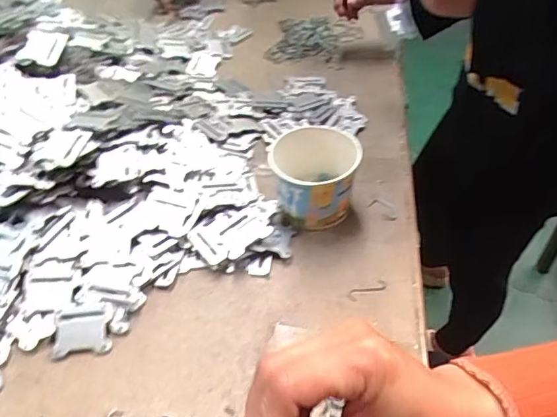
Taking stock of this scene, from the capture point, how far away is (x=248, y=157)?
61.7cm

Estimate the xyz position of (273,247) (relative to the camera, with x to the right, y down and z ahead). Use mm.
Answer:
(-5, 39, 504)

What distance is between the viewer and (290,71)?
2.458ft

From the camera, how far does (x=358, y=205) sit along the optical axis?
555mm

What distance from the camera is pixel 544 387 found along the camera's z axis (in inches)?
10.06

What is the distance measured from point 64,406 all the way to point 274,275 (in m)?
0.213

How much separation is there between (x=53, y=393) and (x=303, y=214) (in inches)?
10.86

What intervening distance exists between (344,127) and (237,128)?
0.144 meters

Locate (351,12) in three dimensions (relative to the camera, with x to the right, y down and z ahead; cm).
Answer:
(11.4, -30.6, 77.5)

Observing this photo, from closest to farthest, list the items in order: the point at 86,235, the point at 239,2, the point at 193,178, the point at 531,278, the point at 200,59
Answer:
the point at 86,235 < the point at 193,178 < the point at 200,59 < the point at 239,2 < the point at 531,278

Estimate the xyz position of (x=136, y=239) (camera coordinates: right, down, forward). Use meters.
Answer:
(-0.142, 0.031, 0.497)

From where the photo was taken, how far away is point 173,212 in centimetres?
51.7

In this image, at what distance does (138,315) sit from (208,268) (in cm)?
8.0

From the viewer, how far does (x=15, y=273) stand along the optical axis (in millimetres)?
463

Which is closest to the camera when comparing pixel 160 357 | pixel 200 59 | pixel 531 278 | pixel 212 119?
pixel 160 357

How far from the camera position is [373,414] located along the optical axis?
221mm

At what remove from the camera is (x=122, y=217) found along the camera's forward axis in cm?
50.5

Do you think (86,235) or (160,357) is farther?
(86,235)

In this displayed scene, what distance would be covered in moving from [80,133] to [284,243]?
9.49 inches

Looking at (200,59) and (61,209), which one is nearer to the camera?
(61,209)

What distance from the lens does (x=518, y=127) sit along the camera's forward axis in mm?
622

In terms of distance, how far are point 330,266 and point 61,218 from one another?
273 mm

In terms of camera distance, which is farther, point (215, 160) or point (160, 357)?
point (215, 160)
